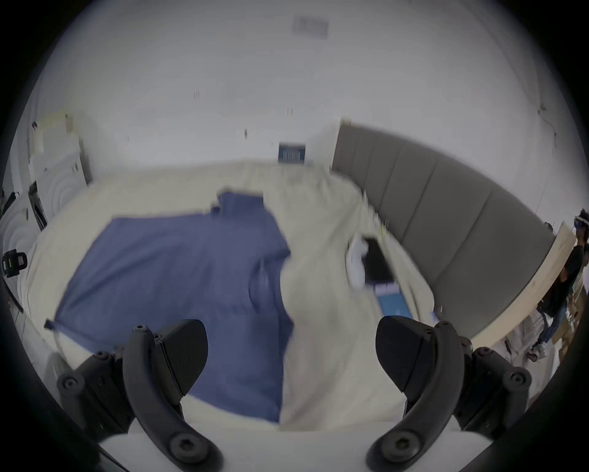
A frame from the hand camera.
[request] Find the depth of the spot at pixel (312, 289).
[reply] 14.3 inches
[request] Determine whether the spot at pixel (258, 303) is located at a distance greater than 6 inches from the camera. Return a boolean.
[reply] true
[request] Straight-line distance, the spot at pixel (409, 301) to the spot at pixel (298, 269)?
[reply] 10.7 inches
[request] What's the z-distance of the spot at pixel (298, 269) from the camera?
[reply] 15.7 inches
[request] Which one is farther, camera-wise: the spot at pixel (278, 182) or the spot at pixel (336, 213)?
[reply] the spot at pixel (278, 182)
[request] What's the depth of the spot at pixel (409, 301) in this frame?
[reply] 12.8 inches
